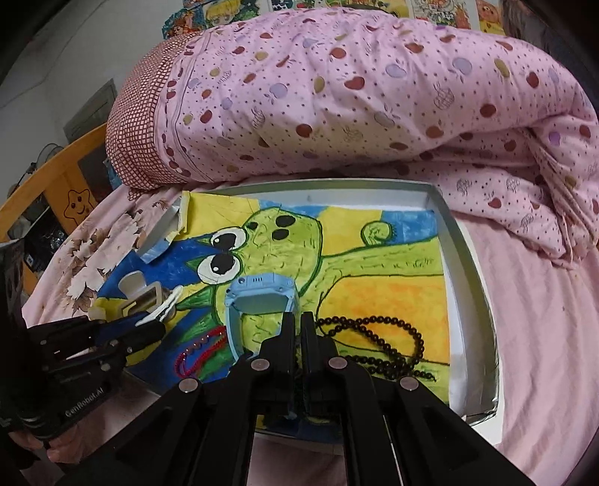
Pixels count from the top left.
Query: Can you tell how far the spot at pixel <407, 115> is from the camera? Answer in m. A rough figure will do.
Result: 0.17 metres
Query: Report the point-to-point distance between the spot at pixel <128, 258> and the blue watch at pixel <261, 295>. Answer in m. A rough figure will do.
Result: 0.19 metres
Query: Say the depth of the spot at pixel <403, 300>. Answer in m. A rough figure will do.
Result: 0.18 metres
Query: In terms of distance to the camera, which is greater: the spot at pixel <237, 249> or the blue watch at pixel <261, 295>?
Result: the spot at pixel <237, 249>
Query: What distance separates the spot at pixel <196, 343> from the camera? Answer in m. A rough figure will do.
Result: 0.18 metres
